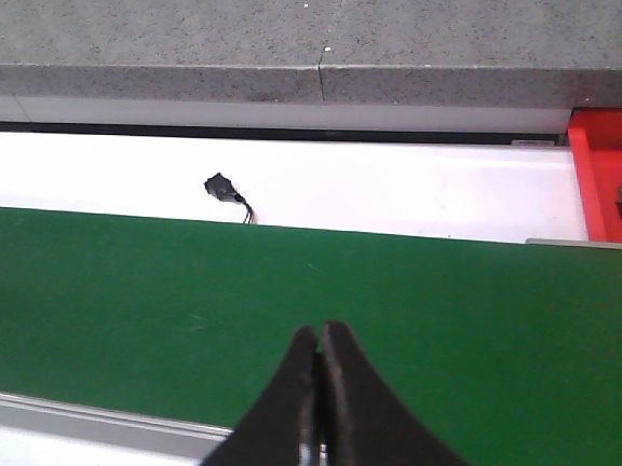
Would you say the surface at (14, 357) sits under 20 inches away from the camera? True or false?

True

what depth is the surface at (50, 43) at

22.0 inches

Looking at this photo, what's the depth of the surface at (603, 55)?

16.9 inches

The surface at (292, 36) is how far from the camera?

20.0 inches

